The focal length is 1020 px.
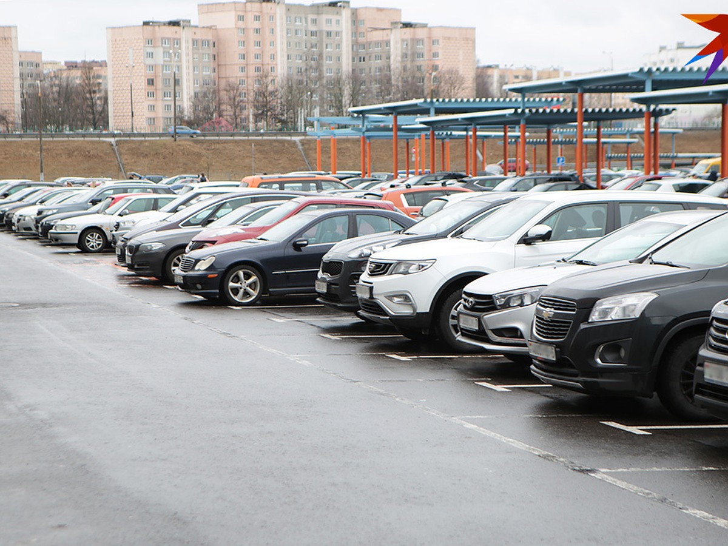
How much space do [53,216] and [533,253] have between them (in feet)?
75.0

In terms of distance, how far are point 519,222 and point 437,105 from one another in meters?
35.5

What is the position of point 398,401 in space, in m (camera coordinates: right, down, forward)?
(0.29, 1.08, 8.59)

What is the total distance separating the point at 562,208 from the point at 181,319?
559 cm

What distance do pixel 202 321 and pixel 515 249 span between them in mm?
4691

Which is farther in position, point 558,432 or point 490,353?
point 490,353

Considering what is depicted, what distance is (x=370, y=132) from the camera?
69188mm

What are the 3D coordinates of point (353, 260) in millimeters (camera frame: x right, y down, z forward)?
(-131, -163, 13305)

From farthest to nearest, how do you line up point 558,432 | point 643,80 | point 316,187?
point 643,80 → point 316,187 → point 558,432

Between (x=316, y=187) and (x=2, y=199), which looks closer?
(x=316, y=187)

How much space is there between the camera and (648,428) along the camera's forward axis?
7.71 meters

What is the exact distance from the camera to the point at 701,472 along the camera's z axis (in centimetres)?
639

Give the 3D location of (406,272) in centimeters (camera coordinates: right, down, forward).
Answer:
(49, -1, 1159)

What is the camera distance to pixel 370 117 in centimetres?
6306

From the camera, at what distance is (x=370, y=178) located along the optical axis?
48.5 metres

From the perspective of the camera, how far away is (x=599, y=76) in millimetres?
33406

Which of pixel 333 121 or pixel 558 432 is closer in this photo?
pixel 558 432

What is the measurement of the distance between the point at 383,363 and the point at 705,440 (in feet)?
13.2

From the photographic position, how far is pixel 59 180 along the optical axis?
204ft

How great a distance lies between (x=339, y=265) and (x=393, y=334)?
122 centimetres

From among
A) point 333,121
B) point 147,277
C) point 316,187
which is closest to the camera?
point 147,277

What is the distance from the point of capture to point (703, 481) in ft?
20.2

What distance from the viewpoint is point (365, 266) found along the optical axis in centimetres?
1329
